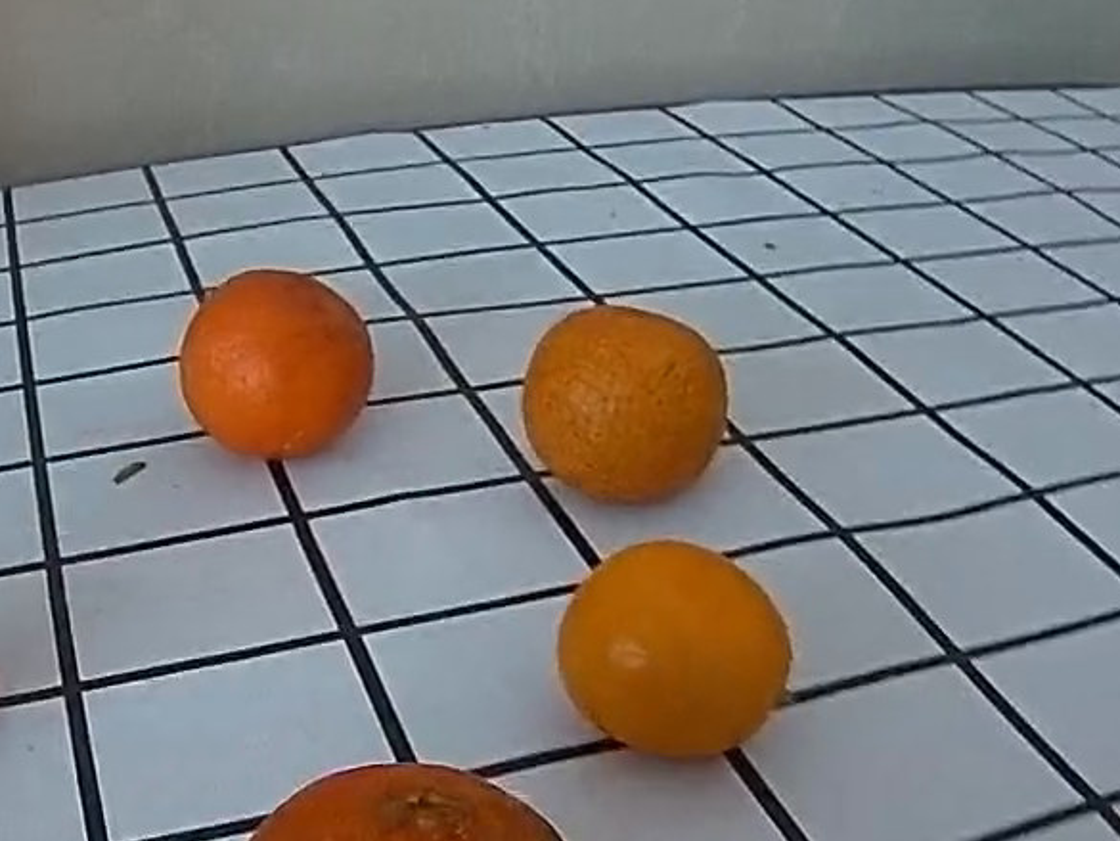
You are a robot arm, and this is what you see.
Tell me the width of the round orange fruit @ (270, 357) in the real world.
Something like 39 mm.

